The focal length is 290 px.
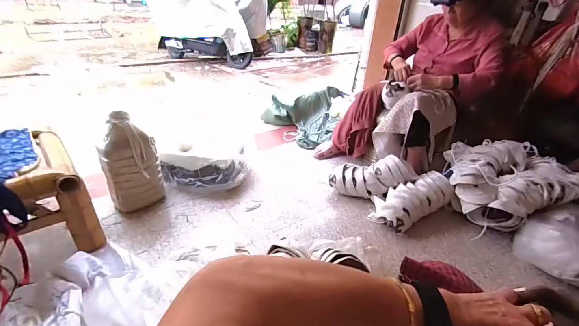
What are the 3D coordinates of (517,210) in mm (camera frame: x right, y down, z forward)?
(818, 169, 1032)

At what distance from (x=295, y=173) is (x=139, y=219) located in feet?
2.418

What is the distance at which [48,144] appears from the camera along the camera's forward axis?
3.368 ft

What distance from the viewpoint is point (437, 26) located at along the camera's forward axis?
1.367 metres

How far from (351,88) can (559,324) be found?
7.949 ft

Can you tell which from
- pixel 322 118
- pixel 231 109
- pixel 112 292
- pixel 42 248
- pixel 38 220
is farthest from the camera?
pixel 231 109

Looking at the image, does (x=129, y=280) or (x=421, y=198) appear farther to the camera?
(x=421, y=198)

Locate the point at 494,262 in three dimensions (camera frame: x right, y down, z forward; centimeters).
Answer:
(73.6, 35.6, 103.4)

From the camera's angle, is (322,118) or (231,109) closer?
(322,118)

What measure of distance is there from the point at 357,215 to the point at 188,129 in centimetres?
146.7

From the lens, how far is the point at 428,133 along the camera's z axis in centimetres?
128.6

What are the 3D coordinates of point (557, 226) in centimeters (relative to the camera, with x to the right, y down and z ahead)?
(91.6, 21.7, 98.5)

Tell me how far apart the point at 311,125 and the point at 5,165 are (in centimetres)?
144.0

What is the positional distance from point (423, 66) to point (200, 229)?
50.25 inches

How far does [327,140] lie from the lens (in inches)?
66.31

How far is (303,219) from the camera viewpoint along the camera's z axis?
1.193 metres

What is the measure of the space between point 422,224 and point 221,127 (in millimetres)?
1514

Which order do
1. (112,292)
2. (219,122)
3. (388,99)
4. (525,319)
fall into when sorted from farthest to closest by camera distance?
(219,122) → (388,99) → (112,292) → (525,319)

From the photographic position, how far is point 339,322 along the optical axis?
0.227m

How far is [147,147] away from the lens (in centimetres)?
111.9

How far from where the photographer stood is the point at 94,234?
0.976 meters

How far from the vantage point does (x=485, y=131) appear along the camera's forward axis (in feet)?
4.946

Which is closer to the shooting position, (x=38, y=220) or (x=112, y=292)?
(x=112, y=292)
